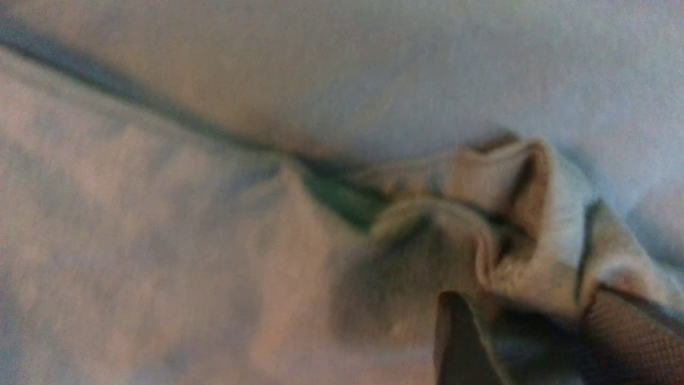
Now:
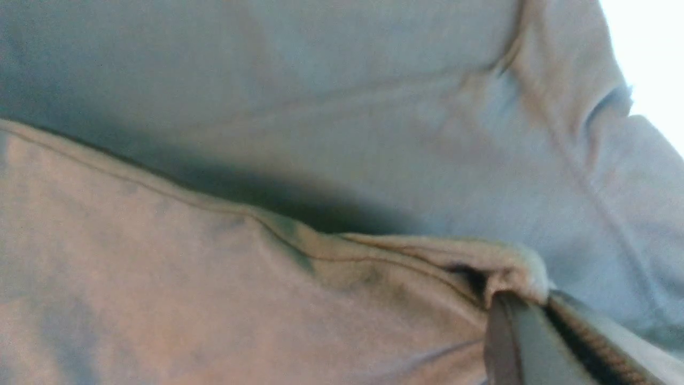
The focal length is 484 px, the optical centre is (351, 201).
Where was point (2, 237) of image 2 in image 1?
out of view
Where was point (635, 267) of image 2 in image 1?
out of view
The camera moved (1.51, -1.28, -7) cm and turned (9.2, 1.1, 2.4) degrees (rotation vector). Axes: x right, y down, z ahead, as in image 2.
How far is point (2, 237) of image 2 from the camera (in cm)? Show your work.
Match in image 1: out of view, so can't triangulate
Depth ≈ 19.6 cm
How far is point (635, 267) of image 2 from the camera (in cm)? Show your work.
Match in image 1: out of view, so can't triangulate
Depth ≈ 21.0 cm
